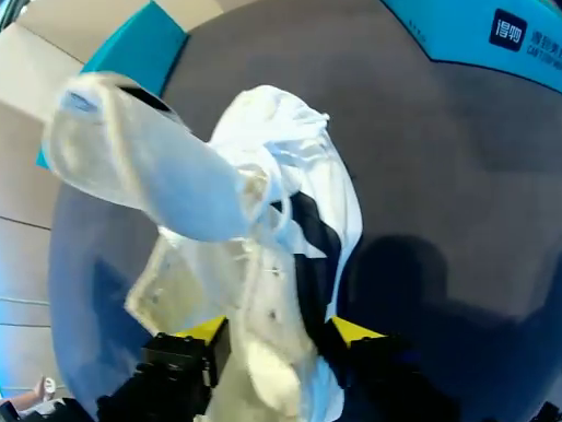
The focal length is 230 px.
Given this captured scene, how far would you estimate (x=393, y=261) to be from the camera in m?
0.15

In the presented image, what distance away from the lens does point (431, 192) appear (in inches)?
6.12

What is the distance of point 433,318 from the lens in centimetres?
13.1

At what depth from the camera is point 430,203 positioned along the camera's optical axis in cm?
15.4

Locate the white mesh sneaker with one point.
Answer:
(274, 184)

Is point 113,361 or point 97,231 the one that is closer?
point 113,361

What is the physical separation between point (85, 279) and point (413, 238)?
0.50 m

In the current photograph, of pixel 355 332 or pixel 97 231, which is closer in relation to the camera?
pixel 355 332

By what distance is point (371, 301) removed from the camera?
152 millimetres

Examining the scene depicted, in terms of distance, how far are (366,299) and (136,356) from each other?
0.30 meters

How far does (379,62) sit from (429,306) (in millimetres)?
247

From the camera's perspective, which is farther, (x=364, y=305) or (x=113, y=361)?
(x=113, y=361)

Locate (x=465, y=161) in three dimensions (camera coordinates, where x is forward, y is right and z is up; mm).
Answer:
(149, 159, 48)

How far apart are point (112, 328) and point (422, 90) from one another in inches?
19.89

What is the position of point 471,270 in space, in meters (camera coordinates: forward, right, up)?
(0.128, 0.148, -0.041)

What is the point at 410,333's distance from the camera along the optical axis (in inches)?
5.27

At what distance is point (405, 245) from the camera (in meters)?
0.15

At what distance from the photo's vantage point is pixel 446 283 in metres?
0.13
